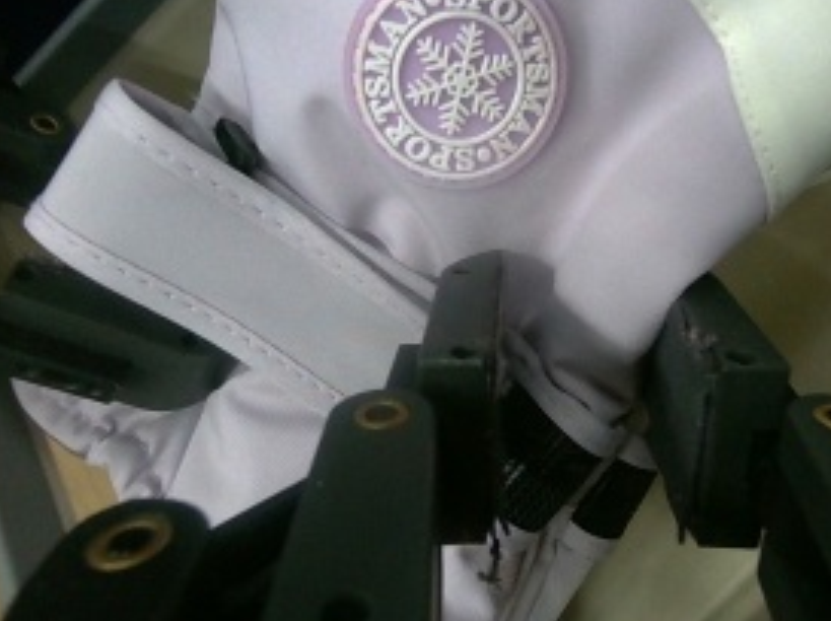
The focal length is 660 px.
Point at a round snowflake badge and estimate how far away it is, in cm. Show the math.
Location: (455, 74)
Edge pixels: (351, 73), (561, 73)
Apparent span = 561 − 351 = 210 px
Physical span ≈ 2.8 cm
Depth = focal length × physical span ÷ apparent span = 660 × 2.8 ÷ 210 = 8.8 cm
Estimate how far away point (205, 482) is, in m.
0.110
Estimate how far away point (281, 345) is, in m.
0.096
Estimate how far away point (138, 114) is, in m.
0.102
